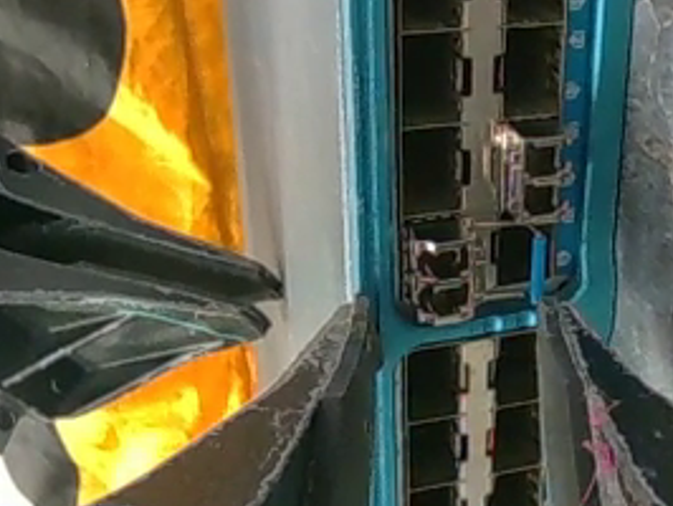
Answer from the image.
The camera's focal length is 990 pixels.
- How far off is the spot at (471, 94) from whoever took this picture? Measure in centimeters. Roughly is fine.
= 14
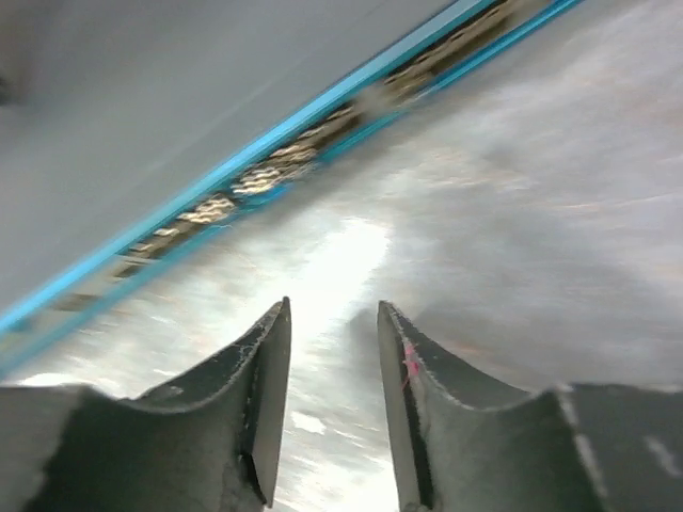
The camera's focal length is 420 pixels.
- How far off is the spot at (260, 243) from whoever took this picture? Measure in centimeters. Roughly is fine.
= 20
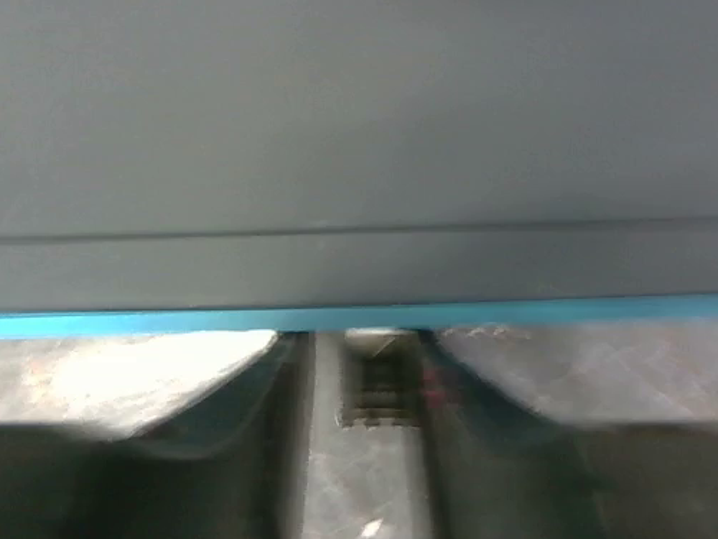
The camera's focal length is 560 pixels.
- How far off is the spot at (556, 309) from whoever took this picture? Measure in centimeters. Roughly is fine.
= 12
